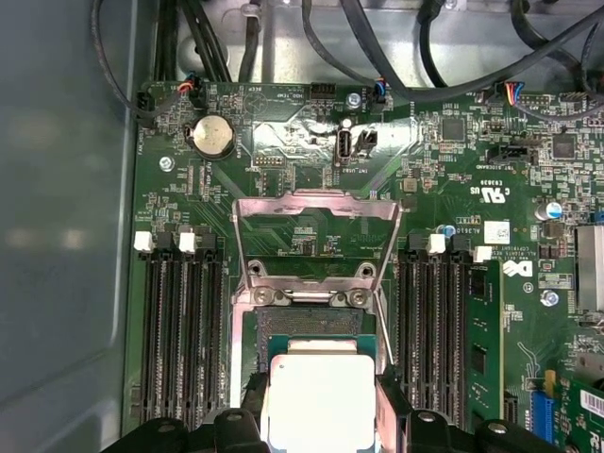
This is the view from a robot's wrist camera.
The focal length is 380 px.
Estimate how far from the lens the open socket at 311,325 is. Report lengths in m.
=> 0.18 m from the camera.
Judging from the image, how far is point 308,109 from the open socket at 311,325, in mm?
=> About 109 mm, straight-line.
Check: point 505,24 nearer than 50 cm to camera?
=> yes
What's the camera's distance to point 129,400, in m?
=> Roughly 0.18 m.
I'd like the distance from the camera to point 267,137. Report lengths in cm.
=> 19 cm from the camera.
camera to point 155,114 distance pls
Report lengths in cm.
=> The depth is 18 cm.
